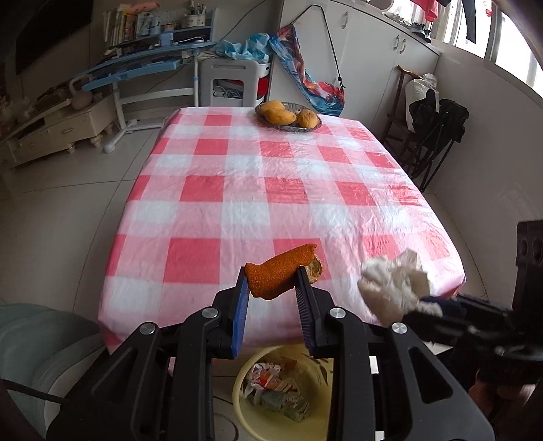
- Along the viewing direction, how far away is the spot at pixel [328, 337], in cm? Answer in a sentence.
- Along the camera's viewing axis, the spot at pixel [328, 337] is 6.7 centimeters out.
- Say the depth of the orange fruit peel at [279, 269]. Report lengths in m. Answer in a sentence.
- The depth of the orange fruit peel at [279, 269] is 0.116 meters.
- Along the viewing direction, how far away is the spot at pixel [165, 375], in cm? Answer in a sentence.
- The spot at pixel [165, 375] lies at roughly 5.6 centimeters from the camera.
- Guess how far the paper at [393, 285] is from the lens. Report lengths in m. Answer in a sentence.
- The estimated depth of the paper at [393, 285] from the camera is 0.108 meters.
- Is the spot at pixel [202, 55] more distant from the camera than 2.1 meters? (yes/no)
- No.
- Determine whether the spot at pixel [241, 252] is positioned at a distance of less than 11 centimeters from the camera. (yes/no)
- No.
